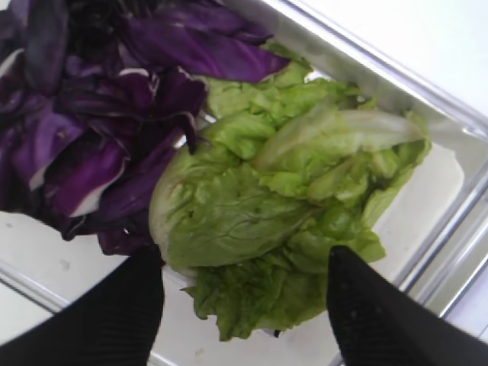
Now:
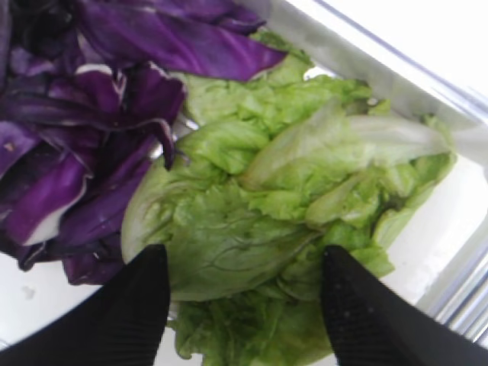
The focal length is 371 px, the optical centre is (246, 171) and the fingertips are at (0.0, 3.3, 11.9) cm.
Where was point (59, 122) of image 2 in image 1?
[106, 113]
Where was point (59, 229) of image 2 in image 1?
[99, 204]
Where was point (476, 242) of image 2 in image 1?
[449, 218]
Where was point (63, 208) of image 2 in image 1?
[104, 185]
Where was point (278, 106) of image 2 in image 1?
[283, 102]
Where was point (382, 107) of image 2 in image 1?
[369, 104]
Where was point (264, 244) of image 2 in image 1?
[271, 218]
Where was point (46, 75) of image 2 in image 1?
[94, 76]
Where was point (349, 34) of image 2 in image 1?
[341, 45]
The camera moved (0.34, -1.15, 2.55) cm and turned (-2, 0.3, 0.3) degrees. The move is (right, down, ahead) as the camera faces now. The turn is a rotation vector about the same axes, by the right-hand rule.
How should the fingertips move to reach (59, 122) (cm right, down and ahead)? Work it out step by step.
Same point in image 1: (106, 113)
Lens distortion: small
Without the rotation = (106, 113) rotated by (2, -0.3, -0.3) degrees = (103, 100)
Disparity in x = 103 - 59 = 44 px
Pixels from centre = 103 - 246 = -143 px
Depth = (focal length × move right - pixels from centre × move ahead) / disparity = (371 × 0.34 - (-143) × 2.55) / 44 = (126.14 - (-364.65)) / 44 = 490.79 / 44 = 11.2 cm
Right of the camera = (x - centre x) × depth / focal length = (59 - 246) × 11.2 / 371 = -5.6 cm
Down from the camera = (y - centre y) × depth / focal length = (122 - 171) × 11.2 / 371 = -1.5 cm
From the fingertips = (right, down, depth) - fingertips = (-5.6, -1.5, 11.2) - (0.0, 3.3, 11.9) = (-5.6, -4.8, -0.7) cm
Would the fingertips close on that exact spot? no
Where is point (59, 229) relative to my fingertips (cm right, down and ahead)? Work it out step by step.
Same point in image 1: (99, 204)
Lens distortion: small
Without the rotation = (99, 204) rotated by (2, -0.3, -0.3) degrees = (97, 192)
Disparity in x = 97 - 59 = 38 px
Pixels from centre = 97 - 246 = -149 px
Depth = (focal length × move right - pixels from centre × move ahead) / disparity = (371 × 0.34 - (-149) × 2.55) / 38 = (126.14 - (-379.95)) / 38 = 506.09 / 38 = 13.3 cm
Right of the camera = (x - centre x) × depth / focal length = (59 - 246) × 13.3 / 371 = -6.7 cm
Down from the camera = (y - centre y) × depth / focal length = (229 - 171) × 13.3 / 371 = 2.1 cm
From the fingertips = (right, down, depth) - fingertips = (-6.7, 2.1, 13.3) - (0.0, 3.3, 11.9) = (-6.7, -1.2, 1.4) cm
Would the fingertips close on that exact spot? no
